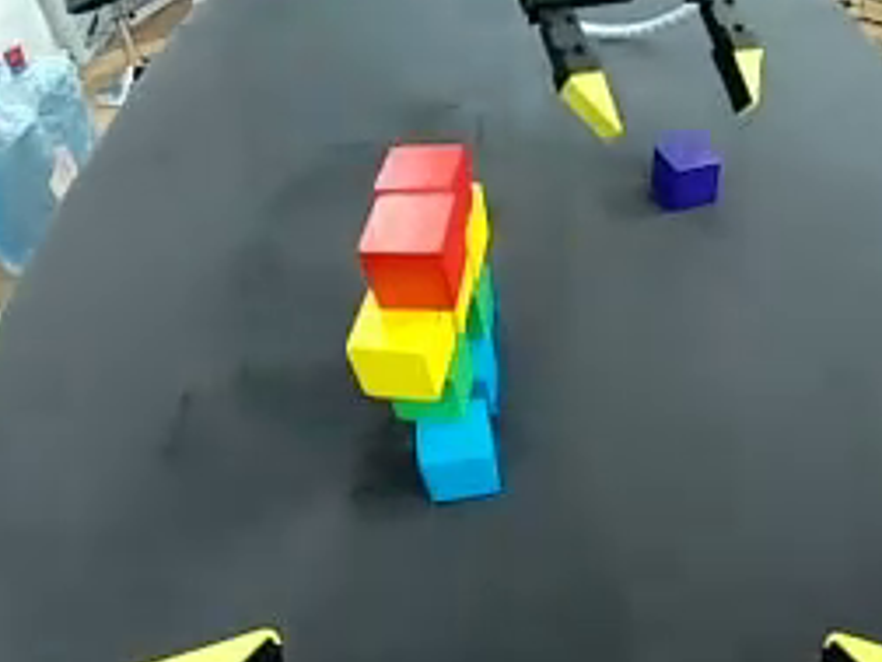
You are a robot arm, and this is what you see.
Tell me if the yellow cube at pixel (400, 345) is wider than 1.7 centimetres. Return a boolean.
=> True
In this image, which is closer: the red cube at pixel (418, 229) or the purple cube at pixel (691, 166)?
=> The red cube.
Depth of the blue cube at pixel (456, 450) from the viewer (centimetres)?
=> 29.6 centimetres.
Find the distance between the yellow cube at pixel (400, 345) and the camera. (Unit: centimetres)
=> 25.6 centimetres.
